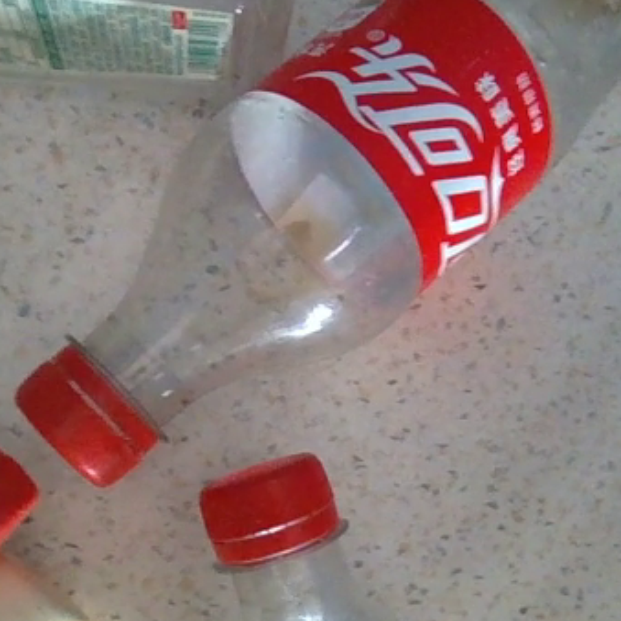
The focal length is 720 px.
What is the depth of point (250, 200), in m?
0.149
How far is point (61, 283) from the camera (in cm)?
18.8
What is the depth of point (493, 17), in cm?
15.0
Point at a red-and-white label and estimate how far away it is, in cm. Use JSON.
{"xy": [425, 81], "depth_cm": 14.5}
